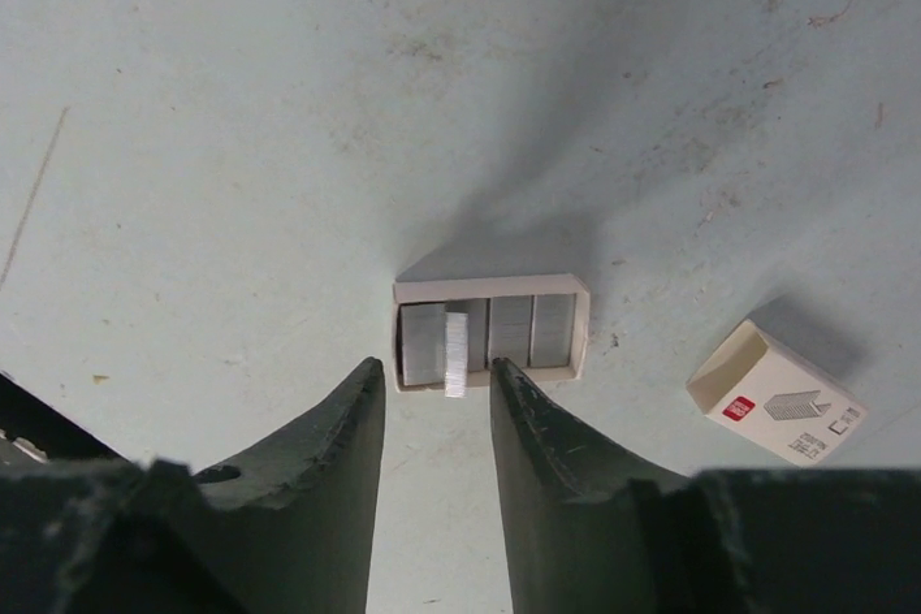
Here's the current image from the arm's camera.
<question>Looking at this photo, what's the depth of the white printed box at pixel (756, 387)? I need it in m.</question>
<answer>0.176 meters.</answer>
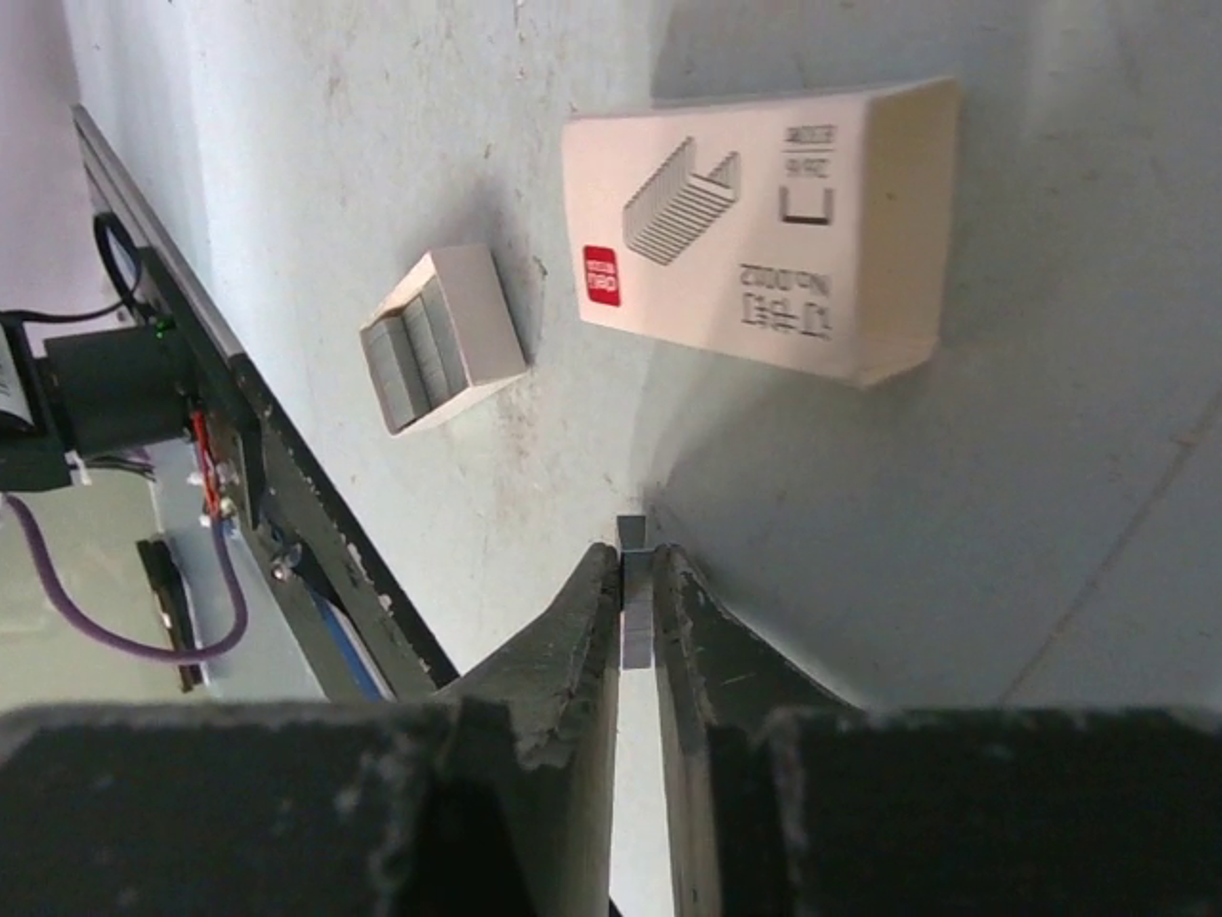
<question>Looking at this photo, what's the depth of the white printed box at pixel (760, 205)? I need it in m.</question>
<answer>0.092 meters.</answer>
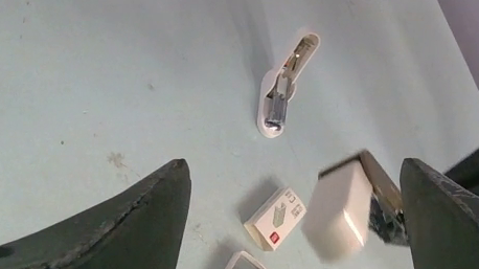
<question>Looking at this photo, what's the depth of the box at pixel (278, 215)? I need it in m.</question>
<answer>0.398 meters.</answer>
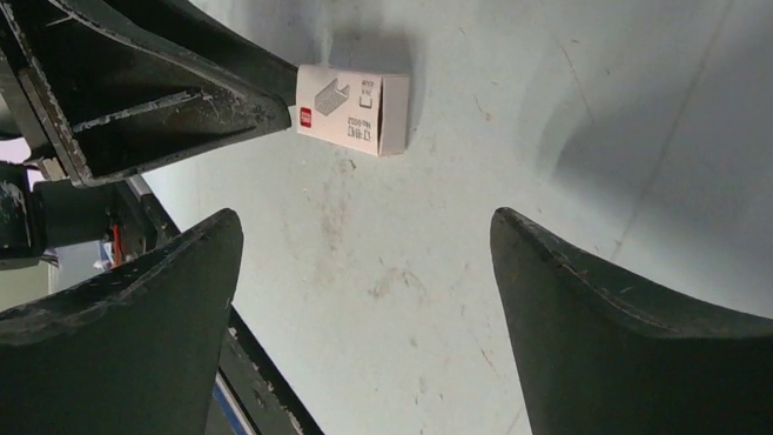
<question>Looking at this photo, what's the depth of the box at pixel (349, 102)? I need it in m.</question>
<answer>0.196 meters.</answer>
